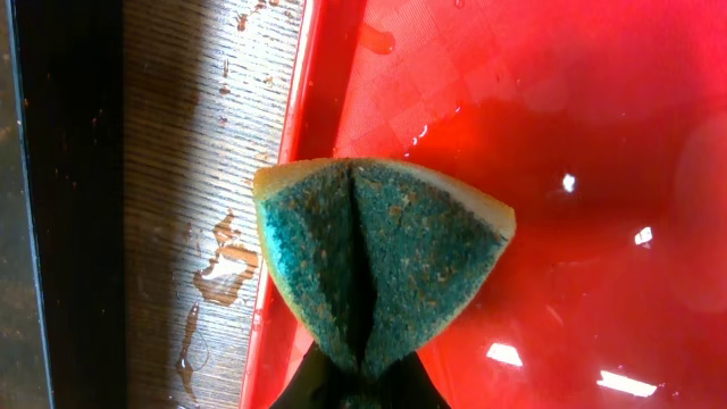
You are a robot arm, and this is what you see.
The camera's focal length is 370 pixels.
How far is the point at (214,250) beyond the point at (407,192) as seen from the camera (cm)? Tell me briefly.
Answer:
Looks like 6.5 cm.
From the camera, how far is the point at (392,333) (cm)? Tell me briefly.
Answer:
Approximately 6.8 cm.
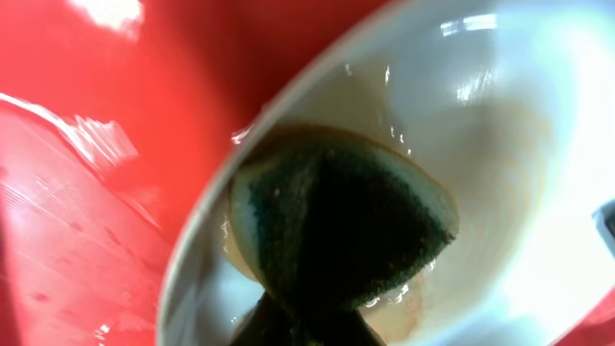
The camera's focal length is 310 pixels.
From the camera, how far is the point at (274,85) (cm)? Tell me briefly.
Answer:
Approximately 6.8 cm.
